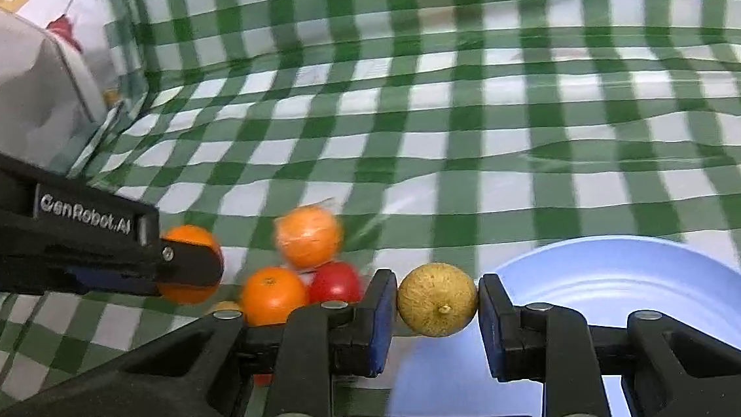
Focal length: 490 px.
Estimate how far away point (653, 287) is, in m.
0.232
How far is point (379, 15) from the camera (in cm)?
45.2
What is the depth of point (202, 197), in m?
0.337
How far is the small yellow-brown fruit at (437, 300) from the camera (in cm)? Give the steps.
Actual size ≈ 2.2 cm
Opposite edges: (437, 262), (437, 337)
Size in pixels = 337 − 262 = 75 px
Distance = focal length × actual size / size in pixels = 490 × 2.2 / 75 = 14.4 cm
